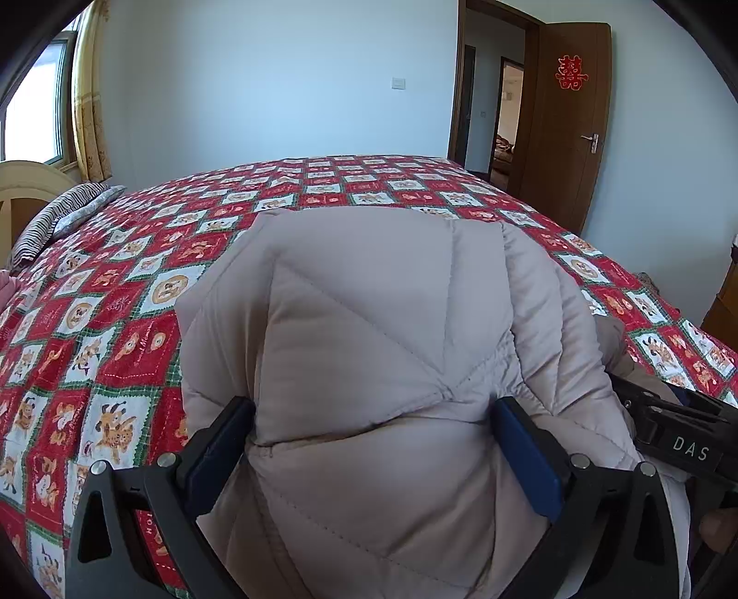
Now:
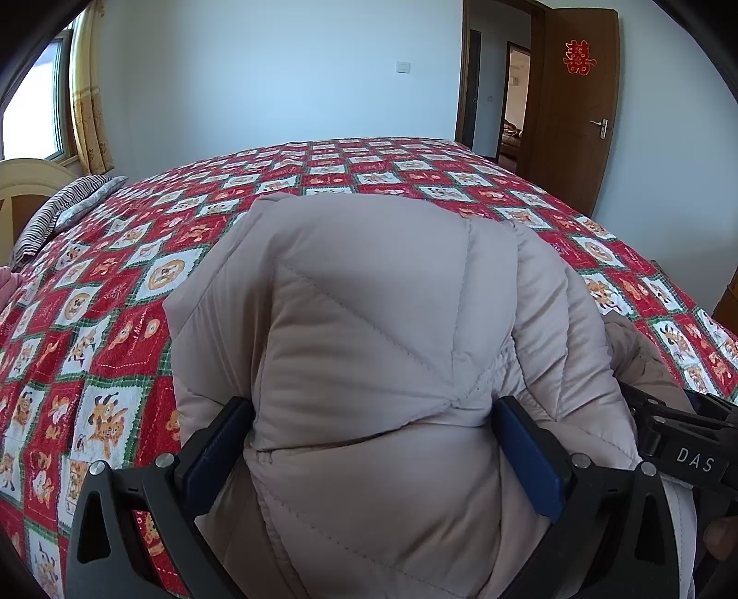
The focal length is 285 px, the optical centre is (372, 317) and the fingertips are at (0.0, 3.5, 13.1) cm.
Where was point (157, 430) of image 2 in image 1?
[166, 437]
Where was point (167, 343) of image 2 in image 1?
[174, 355]
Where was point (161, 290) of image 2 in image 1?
[166, 305]
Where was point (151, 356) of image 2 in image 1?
[158, 367]
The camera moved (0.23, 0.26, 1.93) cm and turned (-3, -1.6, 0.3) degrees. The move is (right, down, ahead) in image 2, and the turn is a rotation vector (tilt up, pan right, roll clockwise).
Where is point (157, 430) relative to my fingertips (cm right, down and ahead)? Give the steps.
In image 1: (166, 437)
Lens distortion: too large to triangulate
Estimated depth ~ 13.7 cm
Right of the camera ~ -14.2 cm
Down from the camera ~ 7.4 cm
Offset = (right, down, depth) - fingertips = (-14.2, 7.4, 13.7) - (0.0, 3.5, 13.1) = (-14.2, 3.9, 0.6) cm
Would the fingertips close on that exact spot? no
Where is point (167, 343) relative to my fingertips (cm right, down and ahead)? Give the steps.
In image 1: (174, 355)
Lens distortion: too large to triangulate
Estimated depth ~ 18.9 cm
Right of the camera ~ -16.8 cm
Down from the camera ~ 2.1 cm
Offset = (right, down, depth) - fingertips = (-16.8, 2.1, 18.9) - (0.0, 3.5, 13.1) = (-16.8, -1.4, 5.8) cm
Would the fingertips close on that exact spot? no
